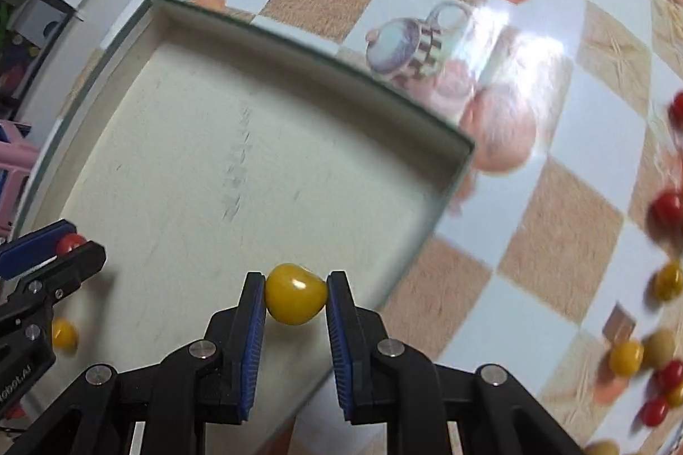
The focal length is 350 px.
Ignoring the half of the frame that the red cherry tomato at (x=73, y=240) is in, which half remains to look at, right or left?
Right.
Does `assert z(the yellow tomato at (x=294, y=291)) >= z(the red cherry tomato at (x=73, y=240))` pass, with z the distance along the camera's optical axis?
No.
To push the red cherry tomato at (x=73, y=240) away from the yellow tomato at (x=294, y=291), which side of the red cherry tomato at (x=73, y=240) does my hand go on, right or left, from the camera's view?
Right.
